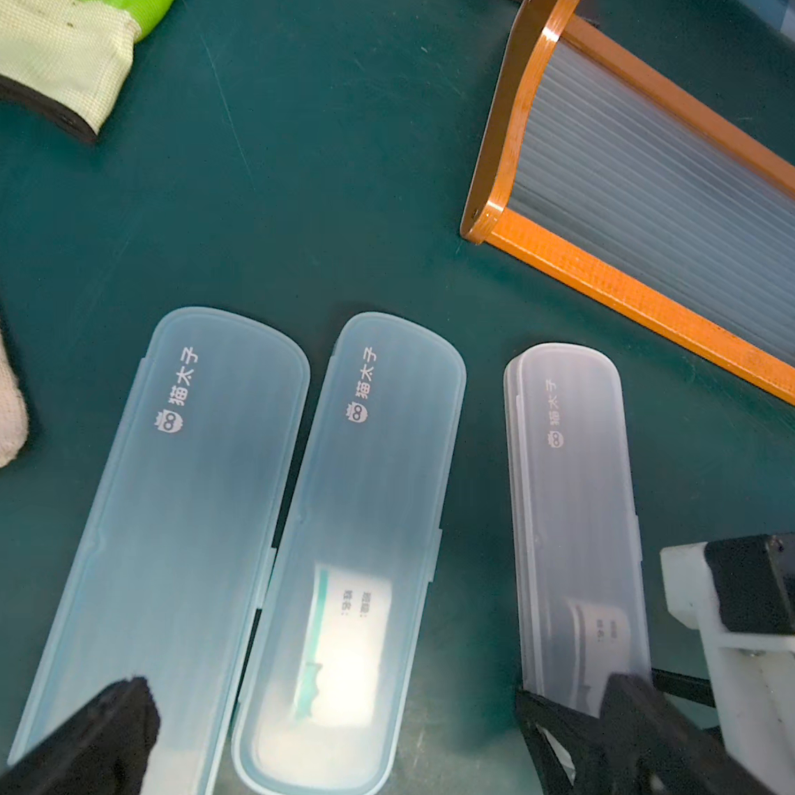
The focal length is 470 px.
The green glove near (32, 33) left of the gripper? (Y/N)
Y.

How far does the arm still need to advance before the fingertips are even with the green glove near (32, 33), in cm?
~20.5 centimetres.

